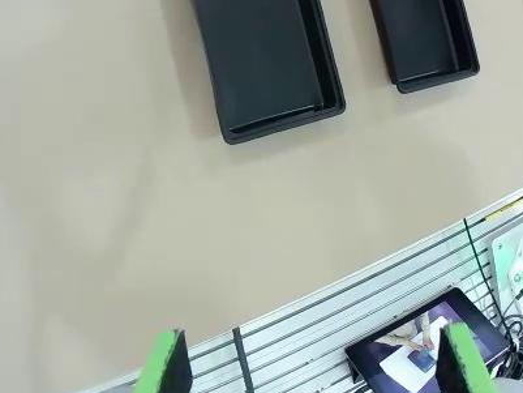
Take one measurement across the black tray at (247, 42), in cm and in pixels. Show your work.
Physical span ≈ 12.7 cm
Opposite edges: (206, 52), (323, 24)
Span in the image = √((323 - 206)² + (52 - 24)²) = 120 px
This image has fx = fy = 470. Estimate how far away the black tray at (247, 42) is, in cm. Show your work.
Depth = focal length · physical span / span in the image = 470 · 12.7 / 120 = 49.7 cm
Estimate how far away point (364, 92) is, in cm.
54.3
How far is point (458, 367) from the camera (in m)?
0.127
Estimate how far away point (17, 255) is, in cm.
39.6
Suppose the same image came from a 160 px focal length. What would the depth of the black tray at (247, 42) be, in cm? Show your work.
Depth = focal length · physical span / span in the image = 160 · 12.7 / 120 = 16.9 cm
